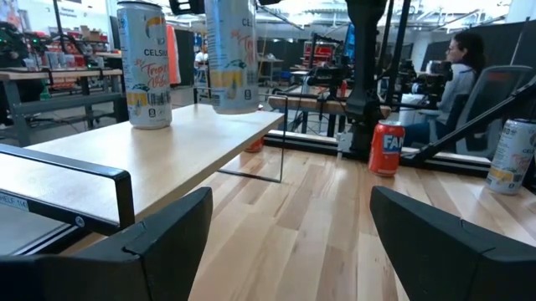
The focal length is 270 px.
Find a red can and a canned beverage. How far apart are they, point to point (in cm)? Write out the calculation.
Red can: at (388, 139), depth ≈ 61.3 cm
Canned beverage: at (233, 67), depth ≈ 30.6 cm
Offset across the image ≈ 31.6 cm
Depth offset = 61.3 - 30.6 = 30.7 cm
Distance = √(offset across the image² + depth offset²) = √(31.6² + 30.7²) = 44.1 cm
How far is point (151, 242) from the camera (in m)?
0.063
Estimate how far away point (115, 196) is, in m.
0.198
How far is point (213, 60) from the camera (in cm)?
30.7
